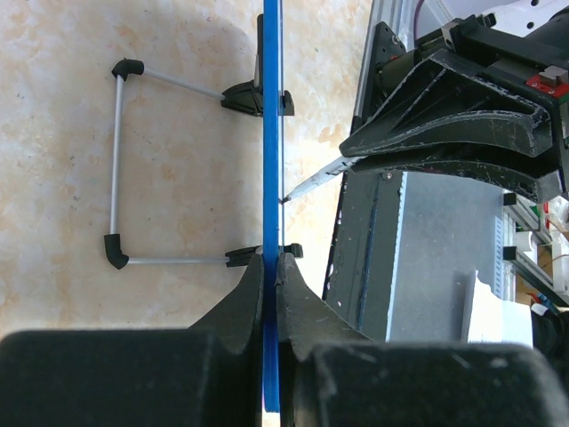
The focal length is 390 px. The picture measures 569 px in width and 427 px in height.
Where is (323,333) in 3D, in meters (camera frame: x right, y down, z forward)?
(0.008, 0.024, 0.079)

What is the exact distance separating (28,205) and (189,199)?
0.117 metres

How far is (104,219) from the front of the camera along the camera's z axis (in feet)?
0.885

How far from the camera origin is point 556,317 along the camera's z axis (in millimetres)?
1083

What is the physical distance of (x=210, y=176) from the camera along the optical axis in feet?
1.105

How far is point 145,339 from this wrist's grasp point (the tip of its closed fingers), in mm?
116

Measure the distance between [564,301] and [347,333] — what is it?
1.185 m

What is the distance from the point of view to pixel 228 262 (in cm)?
33.7

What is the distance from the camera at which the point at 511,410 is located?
0.101 ft

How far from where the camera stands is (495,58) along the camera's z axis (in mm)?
204

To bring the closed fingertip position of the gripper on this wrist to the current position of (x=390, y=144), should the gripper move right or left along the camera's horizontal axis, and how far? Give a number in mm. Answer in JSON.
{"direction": "right", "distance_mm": 69}

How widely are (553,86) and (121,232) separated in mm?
269

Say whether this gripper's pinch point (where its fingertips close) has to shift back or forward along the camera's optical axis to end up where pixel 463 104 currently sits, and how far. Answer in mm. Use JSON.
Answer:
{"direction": "forward", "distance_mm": 68}

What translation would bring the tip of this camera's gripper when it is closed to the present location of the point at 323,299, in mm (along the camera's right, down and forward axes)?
(46, 74, 272)

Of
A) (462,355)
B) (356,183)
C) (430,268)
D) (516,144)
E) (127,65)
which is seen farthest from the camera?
(430,268)

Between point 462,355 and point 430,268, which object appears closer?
point 462,355

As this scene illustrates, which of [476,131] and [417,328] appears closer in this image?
[476,131]

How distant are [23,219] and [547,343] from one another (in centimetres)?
121.5

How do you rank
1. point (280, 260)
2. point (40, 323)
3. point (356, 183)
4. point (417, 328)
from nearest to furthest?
point (280, 260), point (40, 323), point (356, 183), point (417, 328)

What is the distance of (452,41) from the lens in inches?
8.85

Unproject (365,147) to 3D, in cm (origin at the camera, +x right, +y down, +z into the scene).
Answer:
(5.2, -4.2, 24.8)

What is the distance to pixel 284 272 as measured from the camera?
0.404ft

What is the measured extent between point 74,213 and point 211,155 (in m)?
0.126

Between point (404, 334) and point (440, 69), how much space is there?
383mm

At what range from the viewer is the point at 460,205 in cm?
69.2

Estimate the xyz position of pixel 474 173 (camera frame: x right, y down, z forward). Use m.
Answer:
(0.108, -0.023, 0.222)
